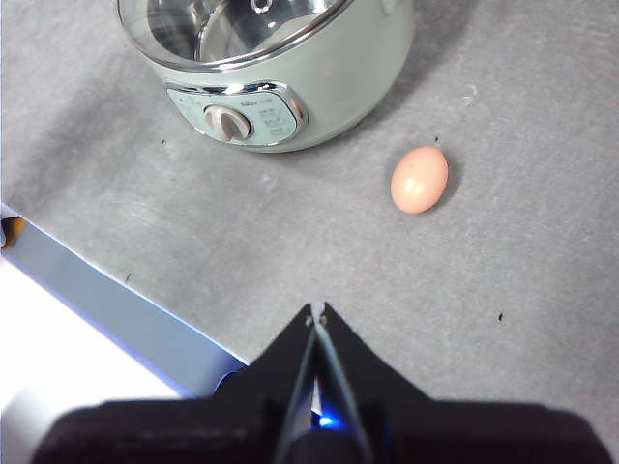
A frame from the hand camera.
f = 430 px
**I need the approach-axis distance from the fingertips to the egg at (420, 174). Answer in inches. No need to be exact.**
approximately 9 in

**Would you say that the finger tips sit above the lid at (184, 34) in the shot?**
no

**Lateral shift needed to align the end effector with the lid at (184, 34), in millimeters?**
131 mm left

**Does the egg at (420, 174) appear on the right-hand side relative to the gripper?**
yes

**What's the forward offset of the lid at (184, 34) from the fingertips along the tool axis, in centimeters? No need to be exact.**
approximately 36 cm

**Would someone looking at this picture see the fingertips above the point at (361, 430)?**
yes

